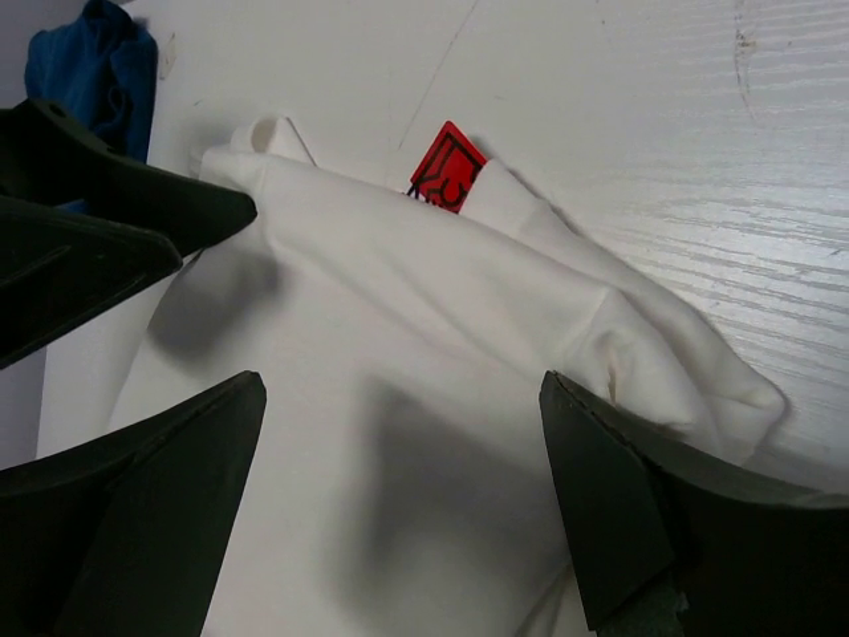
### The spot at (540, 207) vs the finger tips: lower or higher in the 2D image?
higher

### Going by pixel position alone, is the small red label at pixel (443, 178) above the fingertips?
yes

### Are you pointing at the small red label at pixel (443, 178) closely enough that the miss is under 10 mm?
no

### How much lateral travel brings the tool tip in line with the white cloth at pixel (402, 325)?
2 mm left

